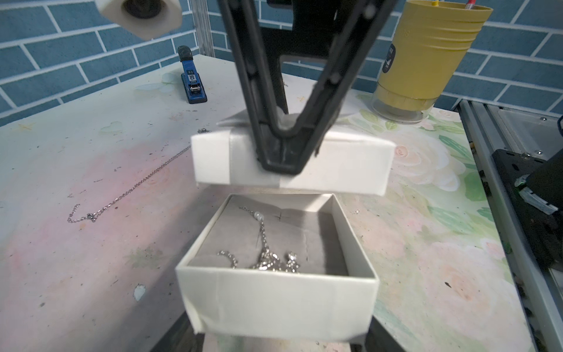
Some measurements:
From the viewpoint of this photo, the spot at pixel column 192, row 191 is 24.3 cm away.
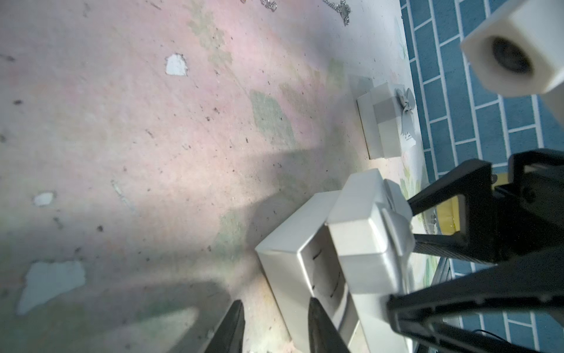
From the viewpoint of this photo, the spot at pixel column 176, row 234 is 8.6 cm away.
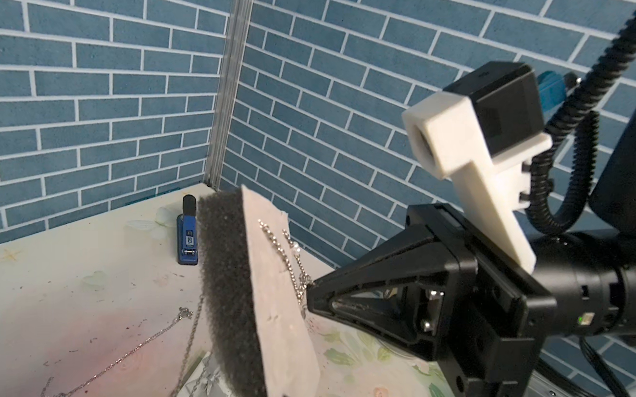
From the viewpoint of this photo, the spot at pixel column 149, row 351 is 40.1 cm away.
